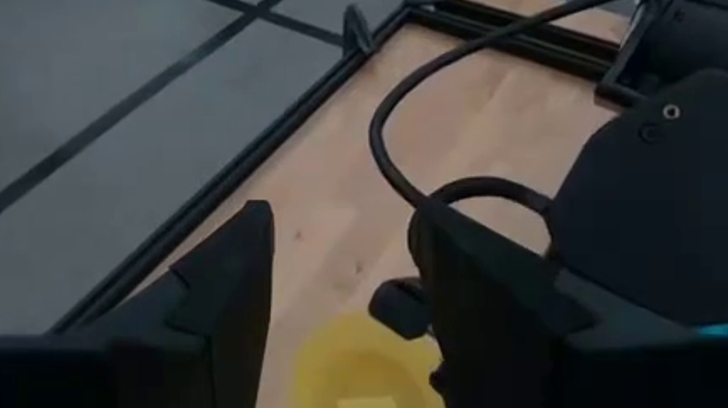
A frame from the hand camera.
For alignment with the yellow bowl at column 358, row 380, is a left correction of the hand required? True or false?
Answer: False.
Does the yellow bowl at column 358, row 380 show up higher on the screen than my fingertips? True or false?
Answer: False.
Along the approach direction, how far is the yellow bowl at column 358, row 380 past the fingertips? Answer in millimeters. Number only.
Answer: 249
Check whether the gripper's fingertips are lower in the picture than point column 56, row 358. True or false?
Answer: False.
